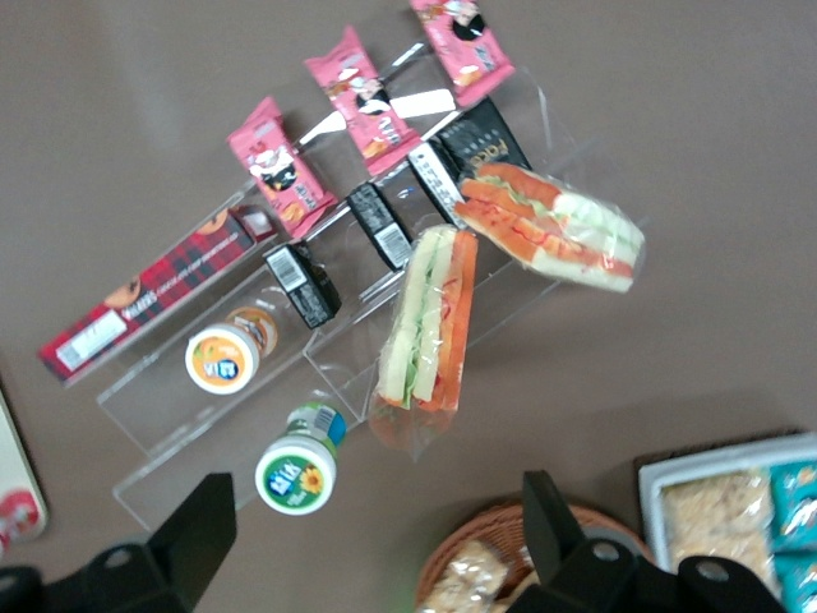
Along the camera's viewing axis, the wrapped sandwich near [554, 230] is 0.284 metres out.
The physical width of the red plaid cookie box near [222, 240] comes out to 0.039 metres.
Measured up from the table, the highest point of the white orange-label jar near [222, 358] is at 0.172 metres.
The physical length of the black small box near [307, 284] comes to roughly 0.070 metres.
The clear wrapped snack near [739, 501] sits 0.532 metres from the camera.
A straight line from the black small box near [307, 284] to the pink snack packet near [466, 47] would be 0.252 metres long.
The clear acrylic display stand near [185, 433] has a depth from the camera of 0.592 metres.
